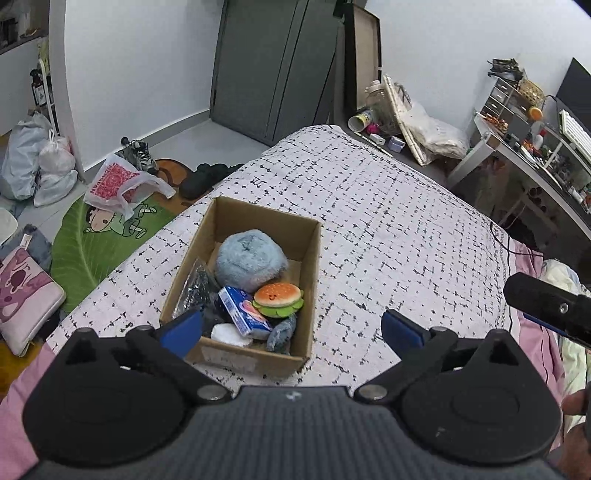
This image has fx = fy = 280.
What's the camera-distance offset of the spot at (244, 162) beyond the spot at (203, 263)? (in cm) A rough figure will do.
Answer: 104 centimeters.
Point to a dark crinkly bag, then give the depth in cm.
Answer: (198, 286), 30 centimeters
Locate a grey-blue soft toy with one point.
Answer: (281, 332)
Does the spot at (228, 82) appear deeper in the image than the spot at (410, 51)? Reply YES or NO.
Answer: YES.
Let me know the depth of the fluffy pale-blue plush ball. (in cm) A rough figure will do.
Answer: 33 centimeters.
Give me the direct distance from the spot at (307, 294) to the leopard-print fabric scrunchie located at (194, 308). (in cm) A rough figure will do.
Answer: Not in frame.
